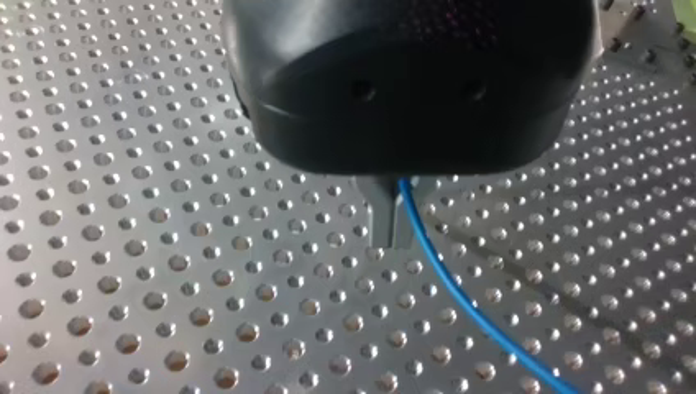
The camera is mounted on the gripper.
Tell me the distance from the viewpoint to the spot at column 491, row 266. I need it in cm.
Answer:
Approximately 25.8 centimeters
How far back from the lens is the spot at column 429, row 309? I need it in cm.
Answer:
Approximately 23.0 centimeters
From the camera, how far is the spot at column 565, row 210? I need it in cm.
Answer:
Approximately 28.8 centimeters
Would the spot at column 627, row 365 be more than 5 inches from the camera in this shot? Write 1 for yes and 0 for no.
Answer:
1
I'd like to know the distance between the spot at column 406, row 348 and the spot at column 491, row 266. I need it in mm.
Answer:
Approximately 72 millimeters
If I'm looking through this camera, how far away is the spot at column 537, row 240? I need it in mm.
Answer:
Approximately 269 millimeters
